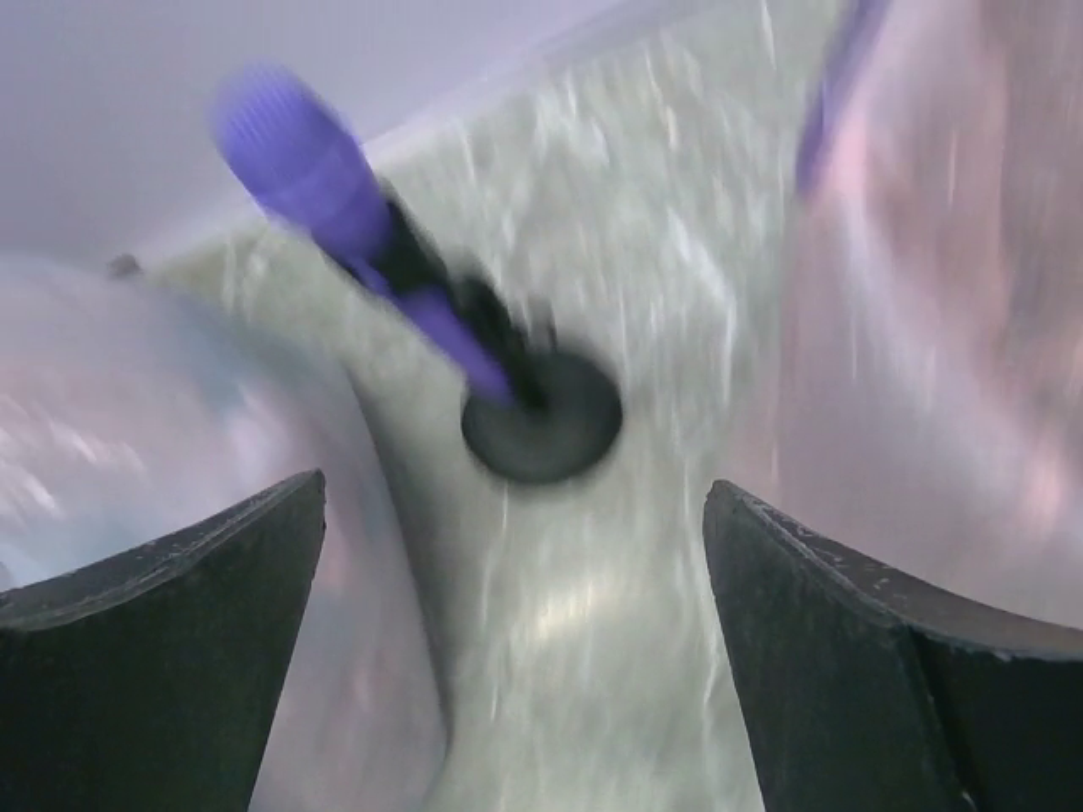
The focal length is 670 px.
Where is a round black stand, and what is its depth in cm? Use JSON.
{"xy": [532, 447], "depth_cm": 45.3}
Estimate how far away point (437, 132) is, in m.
0.583
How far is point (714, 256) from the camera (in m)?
0.492
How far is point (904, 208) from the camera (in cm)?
19.2
